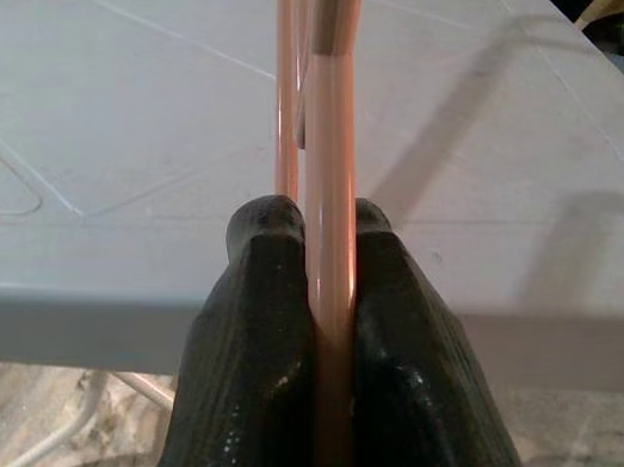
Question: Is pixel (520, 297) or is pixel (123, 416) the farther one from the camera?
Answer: pixel (123, 416)

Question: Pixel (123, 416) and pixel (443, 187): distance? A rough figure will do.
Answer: 87 centimeters

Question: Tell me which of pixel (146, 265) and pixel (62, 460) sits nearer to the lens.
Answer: pixel (146, 265)

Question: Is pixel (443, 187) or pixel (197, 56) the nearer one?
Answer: pixel (443, 187)

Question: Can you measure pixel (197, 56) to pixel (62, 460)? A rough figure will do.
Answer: 83 centimeters

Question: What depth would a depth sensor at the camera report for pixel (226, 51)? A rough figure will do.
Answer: 23 centimeters

